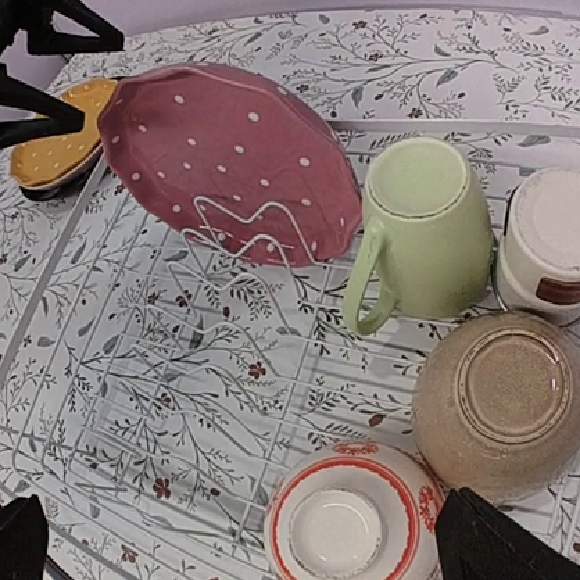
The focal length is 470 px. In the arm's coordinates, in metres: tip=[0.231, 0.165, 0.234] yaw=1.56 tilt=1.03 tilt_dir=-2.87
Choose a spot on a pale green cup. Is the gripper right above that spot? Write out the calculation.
Pale green cup: pixel (425, 244)
Spot straight below the gripper: (366, 522)
Gap right in the image ≈ 0.054 m
Gap up in the image ≈ 0.128 m
Image right, in the arm's axes = (cos(yaw), sin(yaw)) = (cos(1.56), sin(1.56)) = (0.011, 1.000)
Image up, in the arm's axes = (-sin(yaw), cos(yaw)) = (-1.000, 0.011)
Move = gap right × image right + gap up × image up = 0.054 × (0.011, 1.000) + 0.128 × (-1.000, 0.011) = (-0.127, 0.055) m
New position = tip + move = (0.231, 0.165) + (-0.127, 0.055) = (0.104, 0.220) m
Distance to move = √((-0.127)² + 0.055²) = 0.138 m
Lined up (within 0.02 m)? 0.138 ≥ 0.02, so no
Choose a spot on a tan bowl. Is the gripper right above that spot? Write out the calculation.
Tan bowl: pixel (502, 418)
Spot straight below the gripper: (366, 522)
Gap right in the image ≈ 0.074 m
Gap up in the image ≈ 0.039 m
Image right, in the arm's axes = (cos(yaw), sin(yaw)) = (cos(1.56), sin(1.56)) = (0.011, 1.000)
Image up, in the arm's axes = (-sin(yaw), cos(yaw)) = (-1.000, 0.011)
Move = gap right × image right + gap up × image up = 0.074 × (0.011, 1.000) + 0.039 × (-1.000, 0.011) = (-0.038, 0.074) m
New position = tip + move = (0.231, 0.165) + (-0.038, 0.074) = (0.193, 0.239) m
Distance to move = √((-0.038)² + 0.074²) = 0.083 m
Lined up (within 0.02 m)? 0.083 ≥ 0.02, so no
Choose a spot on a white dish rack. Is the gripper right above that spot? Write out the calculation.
White dish rack: pixel (172, 371)
Spot straight below the gripper: (366, 522)
Gap right in the image ≈ -0.166 m
Gap up in the image ≈ 0.136 m
Image right, in the arm's axes = (cos(yaw), sin(yaw)) = (cos(1.56), sin(1.56)) = (0.011, 1.000)
Image up, in the arm's axes = (-sin(yaw), cos(yaw)) = (-1.000, 0.011)
Move = gap right × image right + gap up × image up = -0.166 × (0.011, 1.000) + 0.136 × (-1.000, 0.011) = (-0.138, -0.165) m
New position = tip + move = (0.231, 0.165) + (-0.138, -0.165) = (0.093, 0.000) m
Distance to move = √((-0.138)² + (-0.165)²) = 0.215 m
Lined up (within 0.02 m)? 0.215 ≥ 0.02, so no
